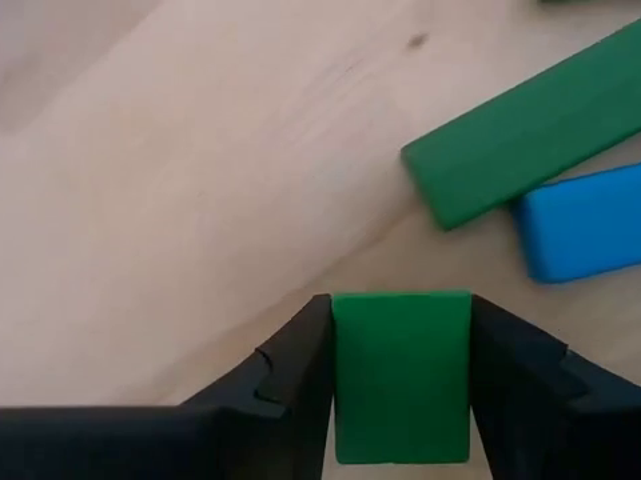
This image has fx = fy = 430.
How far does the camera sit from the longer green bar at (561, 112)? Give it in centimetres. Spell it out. Ten centimetres.
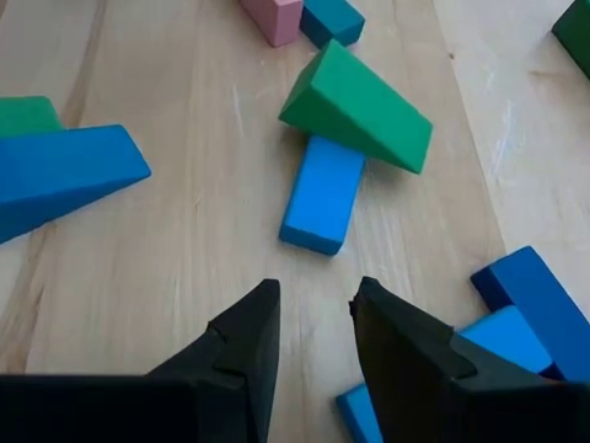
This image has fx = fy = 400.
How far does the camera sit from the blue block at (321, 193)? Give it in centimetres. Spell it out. Sixteen centimetres.
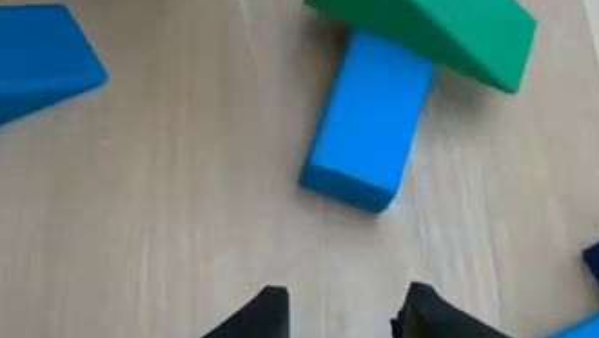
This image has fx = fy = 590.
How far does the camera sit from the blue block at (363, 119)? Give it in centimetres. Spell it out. Fifteen centimetres.
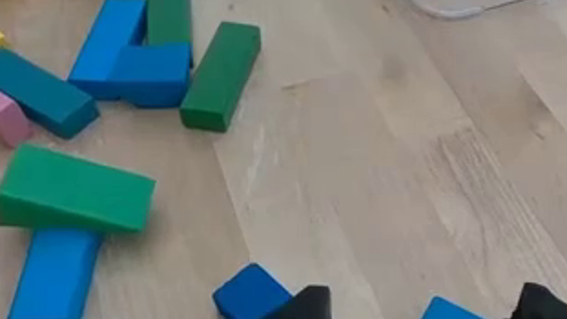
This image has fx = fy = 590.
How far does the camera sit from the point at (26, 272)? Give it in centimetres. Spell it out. Twenty-seven centimetres.
